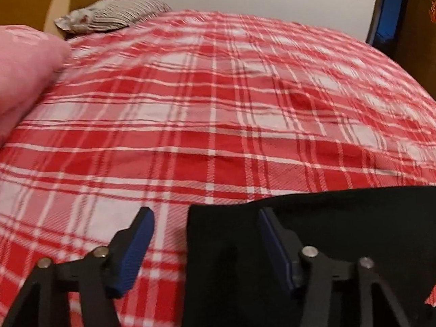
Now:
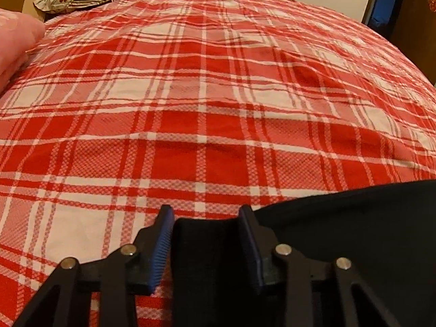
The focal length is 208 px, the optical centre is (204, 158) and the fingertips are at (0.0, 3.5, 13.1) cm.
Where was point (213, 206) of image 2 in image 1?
[219, 200]
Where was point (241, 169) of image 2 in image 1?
[241, 174]
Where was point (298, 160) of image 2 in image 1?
[286, 169]
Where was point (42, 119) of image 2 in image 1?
[79, 132]
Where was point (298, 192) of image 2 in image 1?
[284, 192]
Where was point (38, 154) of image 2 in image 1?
[79, 160]
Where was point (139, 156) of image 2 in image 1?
[164, 164]
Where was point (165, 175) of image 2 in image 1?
[184, 178]
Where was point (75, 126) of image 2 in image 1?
[110, 140]
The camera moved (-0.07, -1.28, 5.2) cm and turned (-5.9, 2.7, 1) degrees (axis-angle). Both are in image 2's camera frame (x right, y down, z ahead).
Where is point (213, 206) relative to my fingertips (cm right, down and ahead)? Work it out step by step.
In image 1: (219, 200)
Lens distortion: small
With the camera's turn undone = (219, 200) rotated by (5.9, -2.7, -1) degrees = (210, 178)
Disparity in y = 178 − 206 = -28 px
Pixels from centre = 178 − 158 = 20 px
Depth = (focal length × move down − pixels from centre × move ahead) / disparity = (208 × (-1.28) − 20 × 5.2) / (-28) = (-266.24 − 104) / (-28) = -370.24 / (-28) = 13.2 cm
Right of the camera = (x − centre x) × depth / focal length = (213 − 204) × 13.2 / 208 = 0.6 cm
Down from the camera = (y − centre y) × depth / focal length = (206 − 158) × 13.2 / 208 = 3.0 cm
From the fingertips = (right, down, depth) − fingertips = (0.6, 3.0, 13.2) − (0.0, 3.5, 13.1) = (0.6, -0.5, 0.1) cm
Is that point where the fingertips would close? yes
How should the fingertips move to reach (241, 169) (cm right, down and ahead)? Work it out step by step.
In image 1: (241, 174)
Lens distortion: small
With the camera's turn undone = (241, 174) rotated by (5.9, -2.7, -1) degrees = (231, 152)
Disparity in y = 152 − 169 = -17 px
Pixels from centre = 152 − 158 = -6 px
Depth = (focal length × move down − pixels from centre × move ahead) / disparity = (208 × (-1.28) − (-6) × 5.2) / (-17) = (-266.24 − (-31.2)) / (-17) = -235.04 / (-17) = 13.8 cm
Right of the camera = (x − centre x) × depth / focal length = (241 − 204) × 13.8 / 208 = 2.5 cm
Down from the camera = (y − centre y) × depth / focal length = (169 − 158) × 13.8 / 208 = 0.7 cm
From the fingertips = (right, down, depth) − fingertips = (2.5, 0.7, 13.8) − (0.0, 3.5, 13.1) = (2.5, -2.8, 0.7) cm
Is that point where the fingertips would close? no
